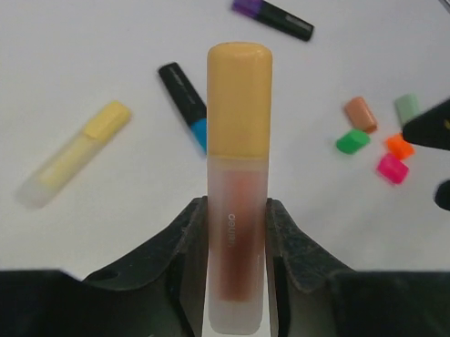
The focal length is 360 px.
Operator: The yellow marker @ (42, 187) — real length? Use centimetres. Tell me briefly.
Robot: About 11.9 centimetres.
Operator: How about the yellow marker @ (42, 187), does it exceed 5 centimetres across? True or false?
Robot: false
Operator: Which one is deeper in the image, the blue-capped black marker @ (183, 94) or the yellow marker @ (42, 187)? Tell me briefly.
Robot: The blue-capped black marker.
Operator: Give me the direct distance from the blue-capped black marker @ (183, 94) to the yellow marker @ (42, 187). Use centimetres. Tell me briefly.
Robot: About 15.3 centimetres.
